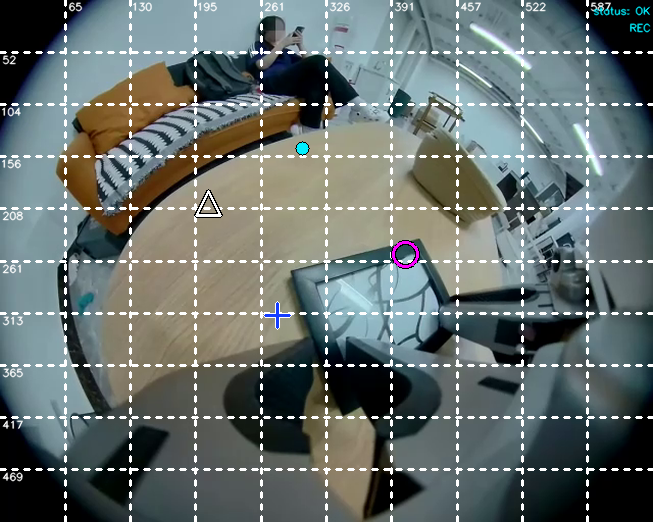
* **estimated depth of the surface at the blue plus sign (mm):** 108
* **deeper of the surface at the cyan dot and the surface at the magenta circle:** surface at the cyan dot
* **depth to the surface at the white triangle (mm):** 132
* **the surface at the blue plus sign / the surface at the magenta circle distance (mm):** 137
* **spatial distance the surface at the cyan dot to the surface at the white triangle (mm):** 166
